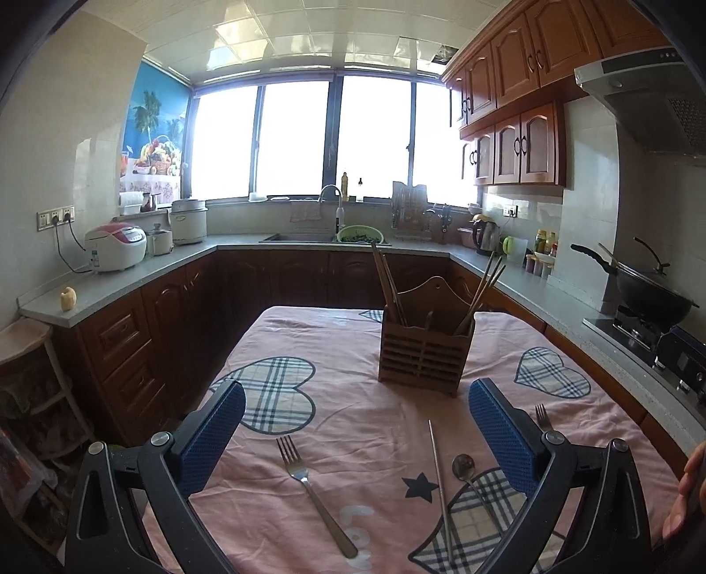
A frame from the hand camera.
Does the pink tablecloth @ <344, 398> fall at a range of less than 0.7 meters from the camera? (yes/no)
Yes
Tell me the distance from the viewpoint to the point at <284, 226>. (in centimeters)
200.3 centimeters
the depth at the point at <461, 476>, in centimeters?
27.8 centimeters
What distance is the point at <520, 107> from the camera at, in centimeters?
96.4 centimeters
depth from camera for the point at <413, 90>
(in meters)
1.806 meters
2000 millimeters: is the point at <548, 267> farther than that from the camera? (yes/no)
No
